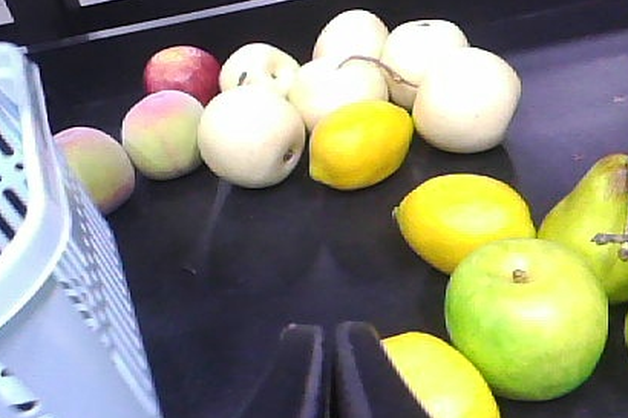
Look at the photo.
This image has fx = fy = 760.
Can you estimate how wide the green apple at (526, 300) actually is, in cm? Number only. 7.7
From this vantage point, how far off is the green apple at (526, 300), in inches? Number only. 14.3
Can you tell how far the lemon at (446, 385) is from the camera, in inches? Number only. 13.9
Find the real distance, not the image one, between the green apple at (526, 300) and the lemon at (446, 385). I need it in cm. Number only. 5.6
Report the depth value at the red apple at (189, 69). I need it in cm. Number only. 70.7
